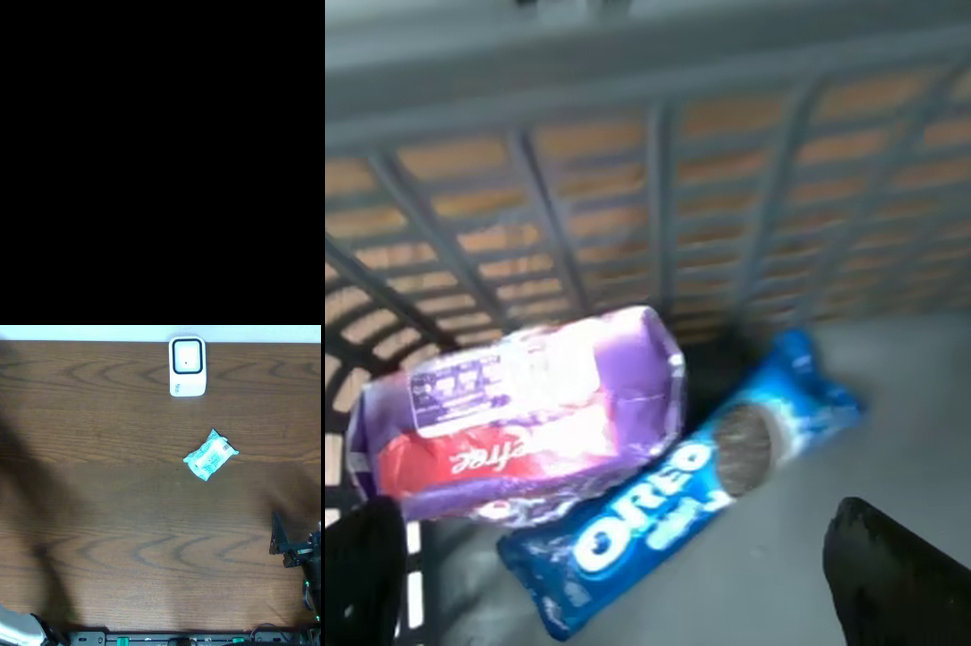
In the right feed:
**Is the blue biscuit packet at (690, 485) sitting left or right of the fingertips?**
right

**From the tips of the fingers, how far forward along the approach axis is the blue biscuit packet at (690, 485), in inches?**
6.3 in

